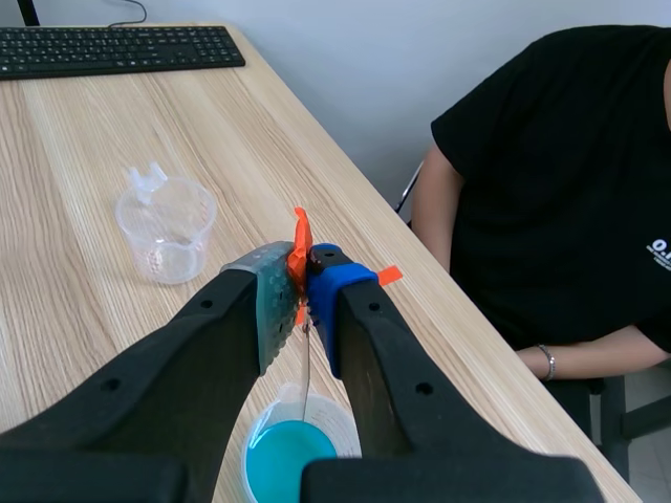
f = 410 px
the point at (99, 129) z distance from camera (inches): 22.4
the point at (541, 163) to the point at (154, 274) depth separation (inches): 7.1
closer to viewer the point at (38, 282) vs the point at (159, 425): point at (159, 425)
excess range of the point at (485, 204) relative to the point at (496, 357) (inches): 7.5
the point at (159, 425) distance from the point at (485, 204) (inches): 26.8
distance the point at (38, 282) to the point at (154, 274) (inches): 4.6
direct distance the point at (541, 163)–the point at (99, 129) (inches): 25.1
